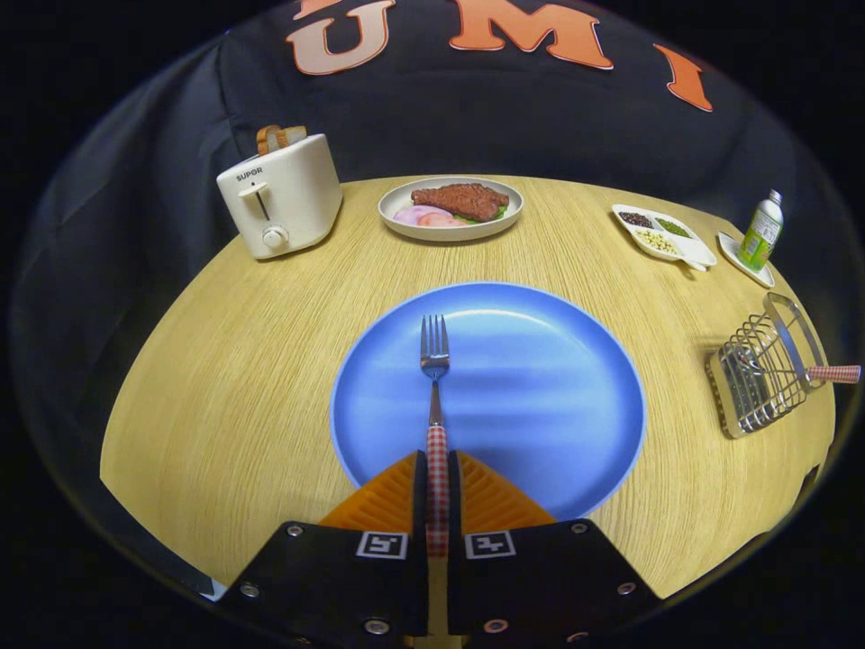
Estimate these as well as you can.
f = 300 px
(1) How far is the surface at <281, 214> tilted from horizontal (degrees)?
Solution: 90
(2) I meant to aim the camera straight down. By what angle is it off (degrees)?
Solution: 41
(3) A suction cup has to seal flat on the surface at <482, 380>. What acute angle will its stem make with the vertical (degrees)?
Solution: 2
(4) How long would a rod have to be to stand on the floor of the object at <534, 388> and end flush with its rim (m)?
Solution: 0.021
